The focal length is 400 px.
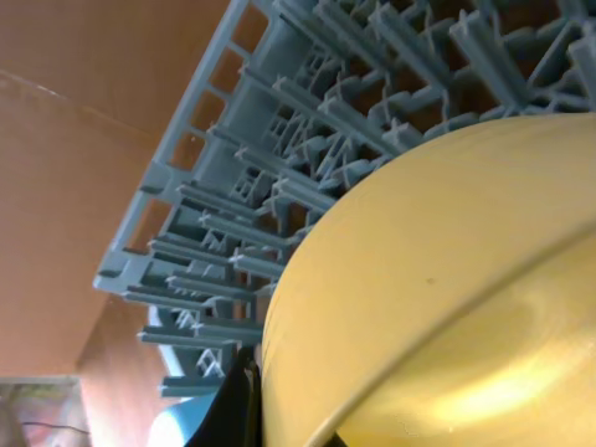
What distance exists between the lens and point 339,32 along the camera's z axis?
27.1 centimetres

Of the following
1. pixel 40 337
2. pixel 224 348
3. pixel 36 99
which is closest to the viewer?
pixel 224 348

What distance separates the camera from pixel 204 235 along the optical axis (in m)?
0.406

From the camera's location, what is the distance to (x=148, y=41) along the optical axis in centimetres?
45.4

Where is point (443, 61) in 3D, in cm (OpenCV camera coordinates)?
(9.1, -10.1, 25.7)

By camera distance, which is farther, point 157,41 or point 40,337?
point 40,337

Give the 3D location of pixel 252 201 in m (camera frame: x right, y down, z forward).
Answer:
(-0.042, -0.020, 0.370)

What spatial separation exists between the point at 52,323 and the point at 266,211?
16.73 inches

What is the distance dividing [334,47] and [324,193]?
0.428ft

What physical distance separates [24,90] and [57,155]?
0.081m

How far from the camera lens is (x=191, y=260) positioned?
1.195ft

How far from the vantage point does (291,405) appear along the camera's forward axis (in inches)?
2.53

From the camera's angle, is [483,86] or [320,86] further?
[320,86]

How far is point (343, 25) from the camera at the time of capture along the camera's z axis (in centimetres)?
26.8

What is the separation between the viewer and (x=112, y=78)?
45.4 cm

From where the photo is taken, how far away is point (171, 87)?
1.625ft

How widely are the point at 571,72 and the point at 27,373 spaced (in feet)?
2.405

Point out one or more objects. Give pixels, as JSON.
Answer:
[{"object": "yellow bowl", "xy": [457, 286]}]
